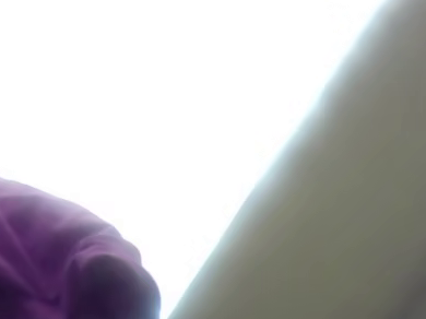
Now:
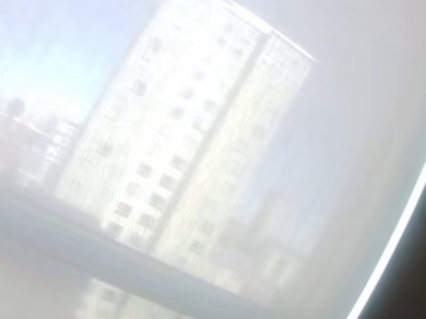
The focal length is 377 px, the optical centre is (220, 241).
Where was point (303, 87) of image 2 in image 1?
out of view
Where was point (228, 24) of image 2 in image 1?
out of view
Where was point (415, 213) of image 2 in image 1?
[356, 42]
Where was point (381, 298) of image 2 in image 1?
[311, 127]
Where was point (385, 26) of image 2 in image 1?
out of view
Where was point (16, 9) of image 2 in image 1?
out of view
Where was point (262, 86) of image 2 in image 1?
out of view
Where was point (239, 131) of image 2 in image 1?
out of view
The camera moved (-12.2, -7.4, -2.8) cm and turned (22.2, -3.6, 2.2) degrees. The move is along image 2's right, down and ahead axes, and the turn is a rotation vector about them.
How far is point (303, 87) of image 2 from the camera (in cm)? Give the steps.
Same point in image 1: out of view, so can't triangulate
Depth by eye ≈ 58.2 cm
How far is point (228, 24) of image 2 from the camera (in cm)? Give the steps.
Same point in image 1: out of view, so can't triangulate
Depth by eye ≈ 52.4 cm
